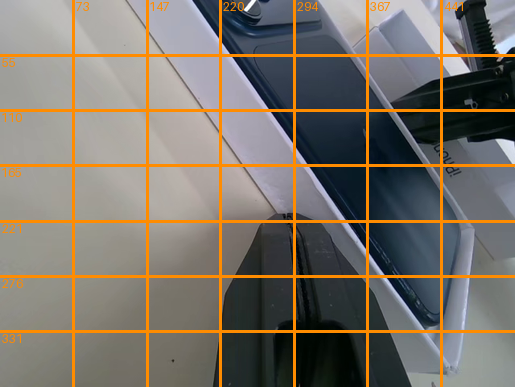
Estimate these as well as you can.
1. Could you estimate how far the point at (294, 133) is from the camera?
9.4 centimeters
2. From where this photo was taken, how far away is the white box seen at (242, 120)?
9.9 centimeters
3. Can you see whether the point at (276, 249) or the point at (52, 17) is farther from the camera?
The point at (52, 17)
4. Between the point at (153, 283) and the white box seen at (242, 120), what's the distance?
5.4 centimeters
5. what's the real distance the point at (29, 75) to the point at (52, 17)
2.6 centimeters
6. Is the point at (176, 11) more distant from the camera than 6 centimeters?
Yes
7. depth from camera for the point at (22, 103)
8.6 centimeters
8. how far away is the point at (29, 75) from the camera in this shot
9.1 centimeters
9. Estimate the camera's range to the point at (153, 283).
8.4 centimeters
